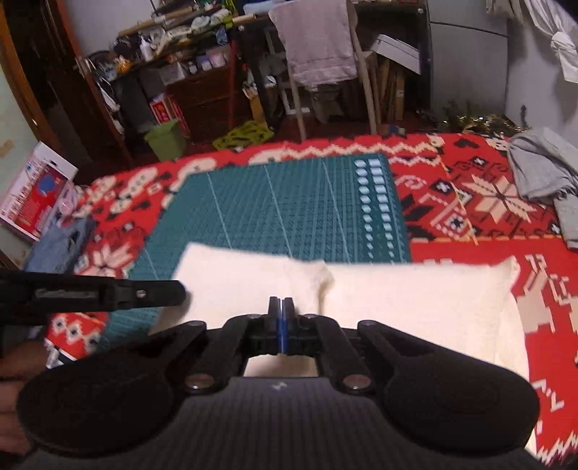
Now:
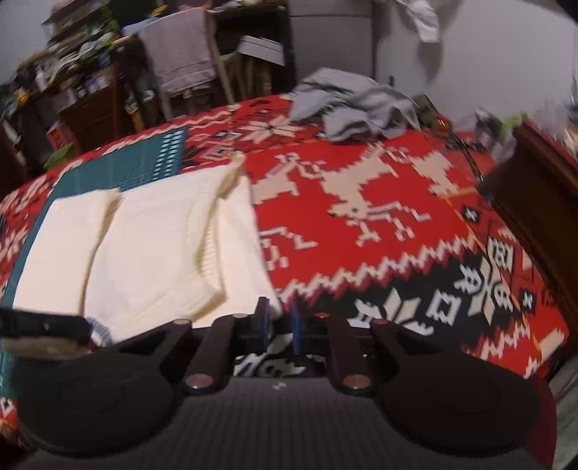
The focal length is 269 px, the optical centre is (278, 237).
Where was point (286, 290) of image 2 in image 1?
hidden
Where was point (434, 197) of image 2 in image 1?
out of view
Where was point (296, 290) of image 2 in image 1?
hidden
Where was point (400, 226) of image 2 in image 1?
out of view
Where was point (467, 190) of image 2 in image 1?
out of view
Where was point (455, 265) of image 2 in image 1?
out of view
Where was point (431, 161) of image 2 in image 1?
out of view
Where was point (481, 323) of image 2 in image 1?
out of view
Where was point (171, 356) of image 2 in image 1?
on the gripper
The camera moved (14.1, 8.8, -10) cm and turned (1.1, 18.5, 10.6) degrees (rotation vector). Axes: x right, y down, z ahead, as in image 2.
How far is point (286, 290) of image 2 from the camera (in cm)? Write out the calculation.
Match in image 1: hidden, so can't triangulate
Depth by eye ~ 21.7 cm
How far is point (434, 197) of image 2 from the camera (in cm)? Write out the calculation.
Match in image 1: out of view, so can't triangulate
Depth by eye ~ 26.6 cm
